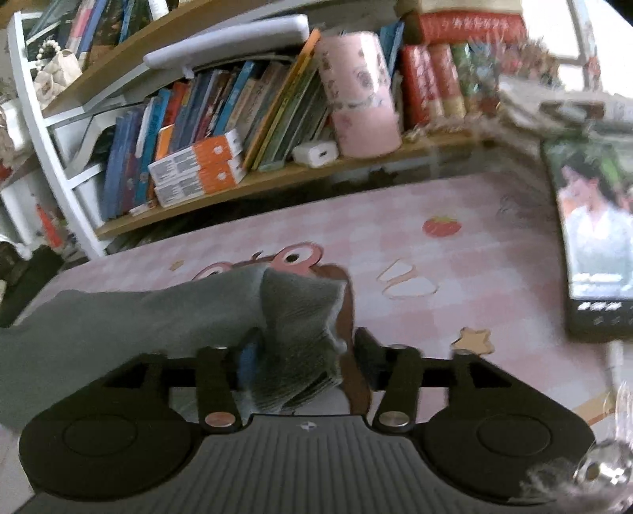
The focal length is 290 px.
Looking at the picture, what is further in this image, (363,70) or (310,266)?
(363,70)

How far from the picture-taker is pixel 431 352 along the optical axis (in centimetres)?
15.6

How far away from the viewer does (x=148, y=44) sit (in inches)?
12.59

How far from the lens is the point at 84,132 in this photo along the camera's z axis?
1.611 feet

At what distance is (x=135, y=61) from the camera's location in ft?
1.20

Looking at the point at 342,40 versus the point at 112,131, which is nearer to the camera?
the point at 342,40

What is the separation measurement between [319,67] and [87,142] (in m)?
0.43

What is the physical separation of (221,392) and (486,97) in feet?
1.56

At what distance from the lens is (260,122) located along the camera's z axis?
16.61 inches

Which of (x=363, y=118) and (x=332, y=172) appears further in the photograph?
(x=332, y=172)

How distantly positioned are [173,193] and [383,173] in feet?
1.30

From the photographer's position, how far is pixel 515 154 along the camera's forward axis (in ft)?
0.87

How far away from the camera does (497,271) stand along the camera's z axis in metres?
0.19

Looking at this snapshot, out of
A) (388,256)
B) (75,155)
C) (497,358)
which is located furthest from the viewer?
(75,155)

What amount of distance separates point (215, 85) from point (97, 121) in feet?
0.76

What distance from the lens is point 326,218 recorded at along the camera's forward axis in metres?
0.34

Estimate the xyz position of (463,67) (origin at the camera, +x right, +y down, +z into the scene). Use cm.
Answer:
(23.4, -29.0, 32.1)

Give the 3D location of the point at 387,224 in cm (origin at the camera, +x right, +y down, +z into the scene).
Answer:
(8.2, -3.9, 28.9)

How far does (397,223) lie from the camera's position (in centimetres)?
28.5

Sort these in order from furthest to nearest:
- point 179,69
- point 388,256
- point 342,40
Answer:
point 179,69 → point 342,40 → point 388,256

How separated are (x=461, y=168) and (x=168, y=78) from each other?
592 mm

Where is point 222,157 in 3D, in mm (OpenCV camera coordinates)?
(-122, -154, 399)

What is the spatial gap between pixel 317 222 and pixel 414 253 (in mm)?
129
